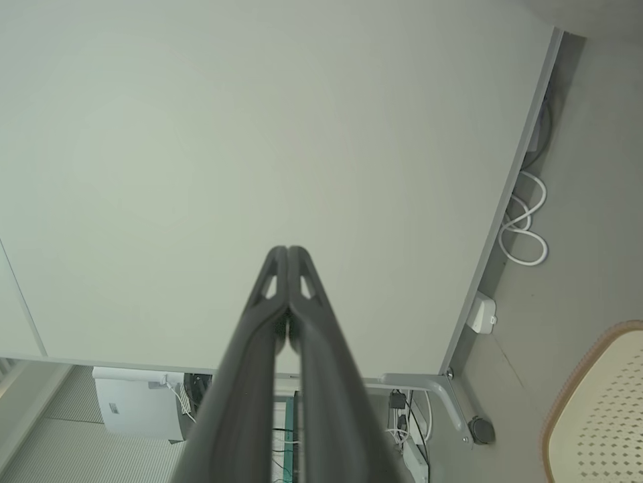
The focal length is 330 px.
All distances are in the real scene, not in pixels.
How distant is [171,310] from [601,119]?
994 millimetres

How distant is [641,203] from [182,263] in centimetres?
86.2

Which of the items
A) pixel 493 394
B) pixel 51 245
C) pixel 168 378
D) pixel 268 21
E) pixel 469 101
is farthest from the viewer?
pixel 168 378

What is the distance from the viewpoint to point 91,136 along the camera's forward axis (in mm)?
605

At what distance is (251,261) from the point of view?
0.770m

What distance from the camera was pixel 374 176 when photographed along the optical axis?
692mm

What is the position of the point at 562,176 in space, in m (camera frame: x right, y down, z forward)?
(0.469, -0.128, 0.669)

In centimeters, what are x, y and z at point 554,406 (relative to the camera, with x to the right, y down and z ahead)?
(31.2, 22.1, 45.7)

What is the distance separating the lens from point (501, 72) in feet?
2.014

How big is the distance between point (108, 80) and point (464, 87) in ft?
2.164

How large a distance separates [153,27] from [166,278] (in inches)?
21.05

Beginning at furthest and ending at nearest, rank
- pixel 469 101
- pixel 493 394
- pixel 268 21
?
pixel 493 394
pixel 469 101
pixel 268 21

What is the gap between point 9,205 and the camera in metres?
0.658

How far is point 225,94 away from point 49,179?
43.0cm

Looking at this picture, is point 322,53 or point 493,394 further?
point 493,394

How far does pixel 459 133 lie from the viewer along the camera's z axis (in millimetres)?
661

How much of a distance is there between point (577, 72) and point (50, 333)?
4.575ft

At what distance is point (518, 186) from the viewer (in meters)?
0.794

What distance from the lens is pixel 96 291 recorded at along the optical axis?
78.7 centimetres

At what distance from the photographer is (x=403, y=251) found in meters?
0.783

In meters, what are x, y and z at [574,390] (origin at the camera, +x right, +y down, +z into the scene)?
(0.327, 0.193, 0.442)

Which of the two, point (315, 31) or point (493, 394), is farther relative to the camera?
point (493, 394)
